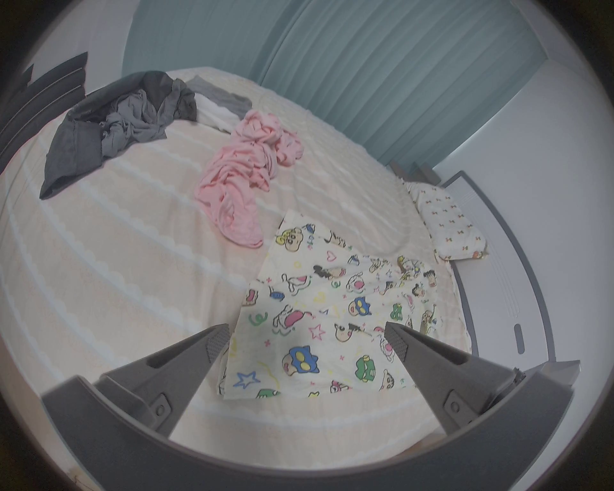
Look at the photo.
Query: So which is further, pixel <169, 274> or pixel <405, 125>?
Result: pixel <405, 125>
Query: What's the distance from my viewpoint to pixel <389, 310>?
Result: 33 cm
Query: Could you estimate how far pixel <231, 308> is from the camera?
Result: 19 cm
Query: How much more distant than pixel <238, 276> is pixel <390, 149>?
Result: 105 cm
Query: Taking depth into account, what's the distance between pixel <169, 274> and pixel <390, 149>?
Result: 171 cm
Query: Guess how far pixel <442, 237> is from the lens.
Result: 74 cm
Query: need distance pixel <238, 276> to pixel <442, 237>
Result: 99 cm
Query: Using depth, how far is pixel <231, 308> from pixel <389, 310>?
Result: 32 cm
